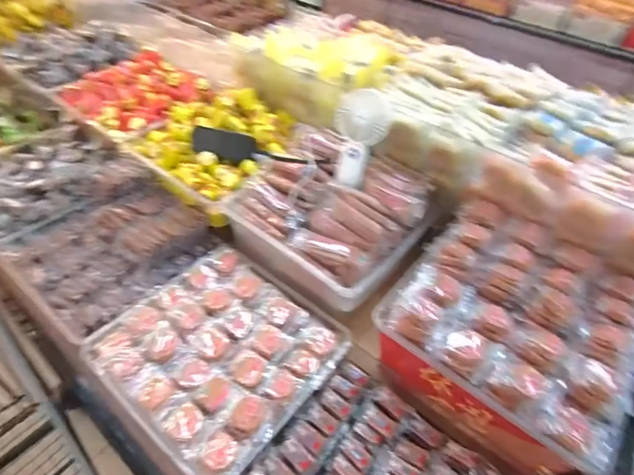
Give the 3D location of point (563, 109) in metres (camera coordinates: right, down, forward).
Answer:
(0.487, -0.253, 0.845)

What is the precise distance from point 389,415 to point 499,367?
17.3 cm

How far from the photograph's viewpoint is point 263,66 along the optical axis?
2.902 ft

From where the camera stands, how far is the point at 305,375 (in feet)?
1.946

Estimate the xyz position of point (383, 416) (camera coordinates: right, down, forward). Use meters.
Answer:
(0.096, 0.259, 0.596)

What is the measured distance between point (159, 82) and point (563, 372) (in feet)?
3.163

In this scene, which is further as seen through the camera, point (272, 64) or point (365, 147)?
point (272, 64)

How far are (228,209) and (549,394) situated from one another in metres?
0.535

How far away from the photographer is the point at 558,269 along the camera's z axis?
0.621m

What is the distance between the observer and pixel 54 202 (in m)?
0.787

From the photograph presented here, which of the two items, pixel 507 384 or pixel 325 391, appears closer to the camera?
pixel 507 384

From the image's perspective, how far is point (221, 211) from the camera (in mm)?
719

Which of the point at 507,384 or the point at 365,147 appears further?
the point at 365,147

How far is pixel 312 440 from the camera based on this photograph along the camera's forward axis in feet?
1.800

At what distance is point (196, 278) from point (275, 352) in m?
0.199

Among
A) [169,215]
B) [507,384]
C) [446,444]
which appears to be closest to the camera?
[507,384]

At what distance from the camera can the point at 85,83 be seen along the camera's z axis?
38.20 inches

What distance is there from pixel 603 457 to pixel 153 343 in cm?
58.1

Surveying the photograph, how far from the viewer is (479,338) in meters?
0.533

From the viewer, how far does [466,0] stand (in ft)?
8.055

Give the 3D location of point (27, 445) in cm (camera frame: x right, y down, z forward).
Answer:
(-63.7, 45.7, 86.4)

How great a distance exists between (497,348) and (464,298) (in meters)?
0.079

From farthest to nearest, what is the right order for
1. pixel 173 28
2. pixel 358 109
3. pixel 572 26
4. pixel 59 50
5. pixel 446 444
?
1. pixel 572 26
2. pixel 173 28
3. pixel 59 50
4. pixel 358 109
5. pixel 446 444
